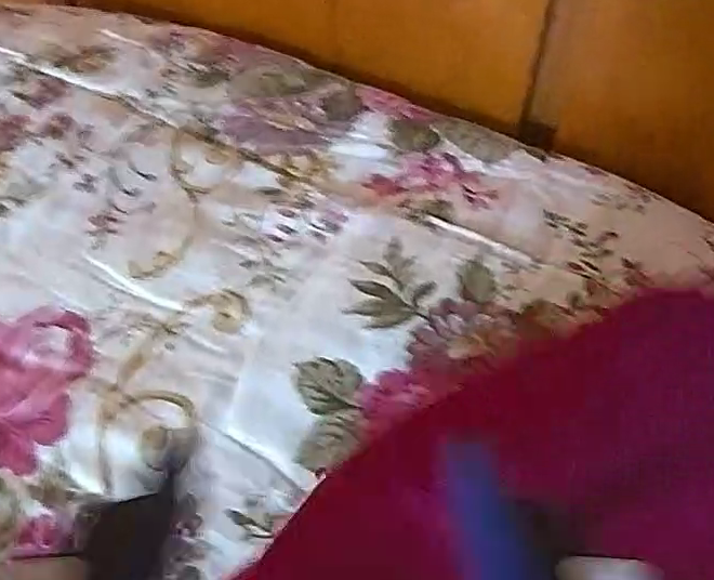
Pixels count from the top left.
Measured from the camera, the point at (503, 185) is 0.29 m away.
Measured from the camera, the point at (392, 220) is 0.27 m away.
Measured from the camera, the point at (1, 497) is 0.19 m away.
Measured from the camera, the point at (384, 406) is 0.22 m away.
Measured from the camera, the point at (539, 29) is 0.34 m away.
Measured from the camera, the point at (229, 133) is 0.31 m away.
